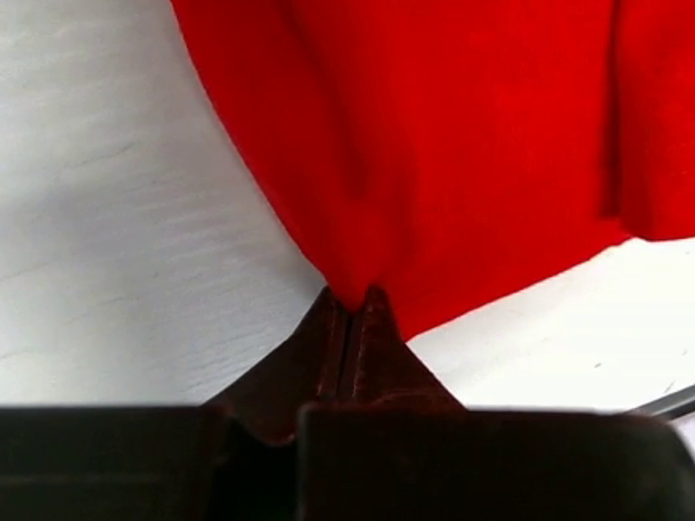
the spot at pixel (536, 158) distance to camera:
0.137 meters
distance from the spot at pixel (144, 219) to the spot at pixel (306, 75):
0.042 meters
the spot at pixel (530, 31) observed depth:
0.119 meters
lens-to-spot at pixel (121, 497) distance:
0.033 meters
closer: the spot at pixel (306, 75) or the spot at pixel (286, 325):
The spot at pixel (306, 75)
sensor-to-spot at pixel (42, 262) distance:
0.122 meters
